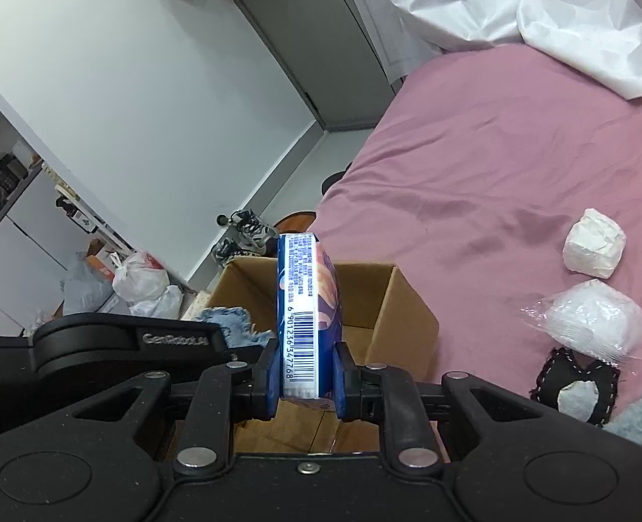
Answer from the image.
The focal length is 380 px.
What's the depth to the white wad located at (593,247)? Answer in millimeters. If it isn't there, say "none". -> ~208 millimeters
